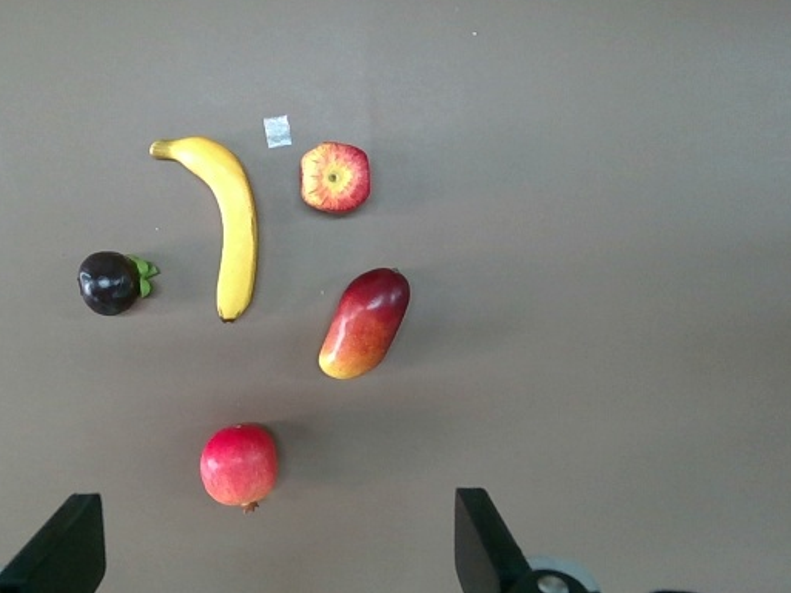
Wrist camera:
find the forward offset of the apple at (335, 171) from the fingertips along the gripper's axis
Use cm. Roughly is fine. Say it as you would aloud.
thirty-nine centimetres
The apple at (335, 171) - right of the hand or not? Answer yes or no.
yes
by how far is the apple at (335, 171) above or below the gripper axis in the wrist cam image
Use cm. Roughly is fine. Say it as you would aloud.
thirteen centimetres up
